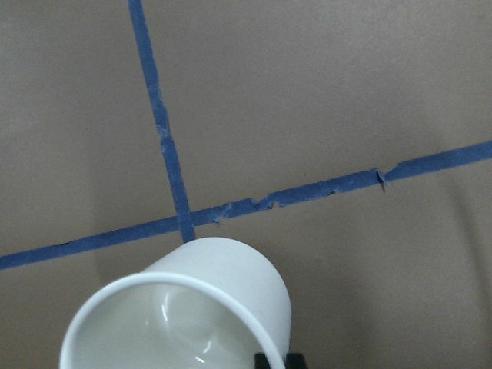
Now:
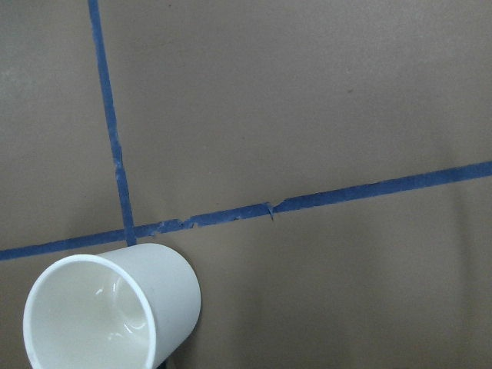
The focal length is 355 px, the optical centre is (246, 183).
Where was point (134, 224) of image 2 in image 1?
[191, 209]
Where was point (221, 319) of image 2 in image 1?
[318, 327]
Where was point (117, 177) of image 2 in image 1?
[163, 149]
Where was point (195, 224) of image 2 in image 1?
[275, 203]
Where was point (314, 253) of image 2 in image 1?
[446, 231]
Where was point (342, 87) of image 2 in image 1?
[471, 11]
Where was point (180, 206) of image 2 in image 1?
[253, 181]
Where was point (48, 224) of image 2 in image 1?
[69, 216]
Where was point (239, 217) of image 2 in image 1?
[336, 191]
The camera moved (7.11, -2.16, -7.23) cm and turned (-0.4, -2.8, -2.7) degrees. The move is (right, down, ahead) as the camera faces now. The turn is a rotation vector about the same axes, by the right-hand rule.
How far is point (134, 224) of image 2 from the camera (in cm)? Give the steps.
Match in image 1: (191, 209)
Lens distortion: small
Corrected for the turn = (191, 209) rotated by (0.4, 2.8, 2.7) degrees = (208, 204)
Disparity in x = 208 − 134 = 74 px
Pixels from centre = 208 − 246 = -38 px
Depth = (focal length × move right − pixels from centre × move ahead) ÷ disparity = (355 × 7.11 − (-38) × (-7.23)) ÷ 74 = (2524.05 − 274.74) ÷ 74 = 2249.31 ÷ 74 = 30.4 cm
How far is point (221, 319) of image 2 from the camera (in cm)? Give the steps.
Match in image 1: (318, 327)
Lens distortion: small
Corrected for the turn = (318, 327) rotated by (0.4, 2.8, 2.7) degrees = (329, 329)
Disparity in x = 329 − 221 = 108 px
Pixels from centre = 329 − 246 = 83 px
Depth = (focal length × move right − pixels from centre × move ahead) ÷ disparity = (355 × 7.11 − 83 × (-7.23)) ÷ 108 = (2524.05 − (-600.09)) ÷ 108 = 3124.14 ÷ 108 = 28.9 cm
